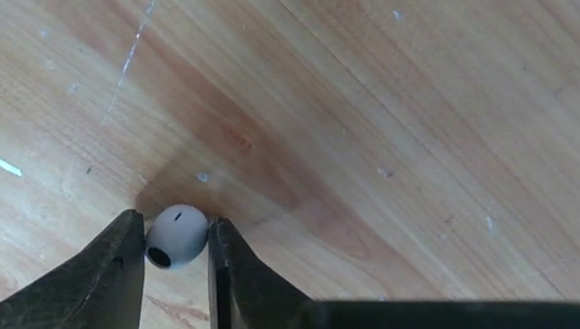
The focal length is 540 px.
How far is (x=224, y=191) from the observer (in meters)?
0.142

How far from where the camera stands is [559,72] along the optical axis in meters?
0.121

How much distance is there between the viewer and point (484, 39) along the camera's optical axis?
4.55 inches

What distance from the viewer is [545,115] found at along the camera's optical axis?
12.7cm

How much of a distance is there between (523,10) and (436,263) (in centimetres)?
7.4

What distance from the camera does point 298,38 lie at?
11.4cm

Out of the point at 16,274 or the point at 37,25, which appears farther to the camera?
the point at 16,274

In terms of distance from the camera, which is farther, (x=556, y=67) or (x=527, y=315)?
(x=556, y=67)

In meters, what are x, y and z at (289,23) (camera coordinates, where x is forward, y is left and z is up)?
(0.112, 0.001, 0.029)

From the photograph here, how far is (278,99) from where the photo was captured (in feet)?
0.406

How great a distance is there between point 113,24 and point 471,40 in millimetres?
74

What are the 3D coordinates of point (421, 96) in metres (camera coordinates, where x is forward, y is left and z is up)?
(0.124, -0.028, 0.015)

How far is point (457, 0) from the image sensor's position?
4.34 inches

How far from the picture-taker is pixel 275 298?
0.086 m

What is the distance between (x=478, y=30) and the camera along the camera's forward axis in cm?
11.4

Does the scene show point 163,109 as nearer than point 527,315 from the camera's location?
No

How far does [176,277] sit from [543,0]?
0.391 ft

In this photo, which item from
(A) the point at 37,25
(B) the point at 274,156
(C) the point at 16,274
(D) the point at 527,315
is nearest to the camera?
(D) the point at 527,315

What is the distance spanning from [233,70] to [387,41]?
33 millimetres

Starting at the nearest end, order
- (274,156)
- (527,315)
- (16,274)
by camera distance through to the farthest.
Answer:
1. (527,315)
2. (274,156)
3. (16,274)

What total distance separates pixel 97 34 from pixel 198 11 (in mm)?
24

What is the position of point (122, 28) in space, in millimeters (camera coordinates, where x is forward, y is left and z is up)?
(112, 36, 30)

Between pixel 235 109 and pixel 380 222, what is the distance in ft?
0.168
